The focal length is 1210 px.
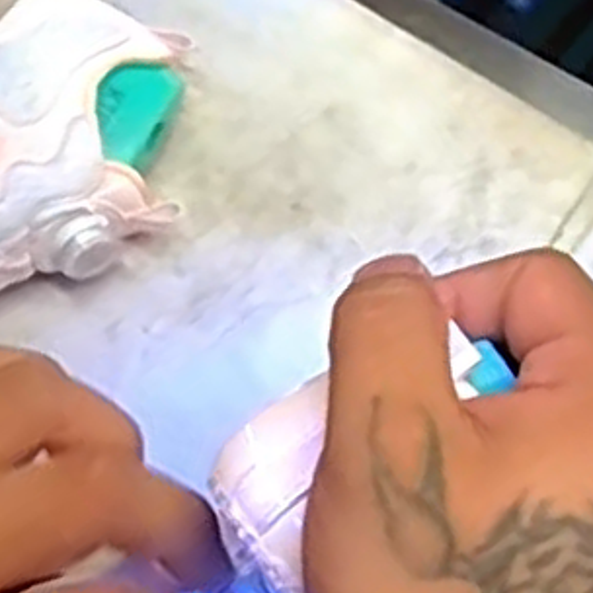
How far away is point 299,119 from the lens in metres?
0.529

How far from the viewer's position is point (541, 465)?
0.783 ft

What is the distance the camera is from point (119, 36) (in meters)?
0.499

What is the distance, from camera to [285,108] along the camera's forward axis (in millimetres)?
533

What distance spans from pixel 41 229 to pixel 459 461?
0.905ft

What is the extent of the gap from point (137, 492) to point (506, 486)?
9.6 cm

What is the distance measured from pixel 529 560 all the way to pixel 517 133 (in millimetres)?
313

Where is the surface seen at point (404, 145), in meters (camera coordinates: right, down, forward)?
(0.046, -0.065, 0.514)

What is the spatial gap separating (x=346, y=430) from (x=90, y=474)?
0.072 metres

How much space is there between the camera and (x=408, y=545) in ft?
0.776

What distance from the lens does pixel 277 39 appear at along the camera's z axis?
0.552 meters

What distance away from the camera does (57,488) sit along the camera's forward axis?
284 mm

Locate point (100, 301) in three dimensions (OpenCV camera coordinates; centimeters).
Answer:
(-7.8, 0.1, 50.0)

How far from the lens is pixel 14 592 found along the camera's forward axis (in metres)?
0.283

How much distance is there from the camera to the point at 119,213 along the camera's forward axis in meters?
0.489

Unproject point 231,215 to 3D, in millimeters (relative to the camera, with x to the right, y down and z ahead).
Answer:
(-27, -34, 512)
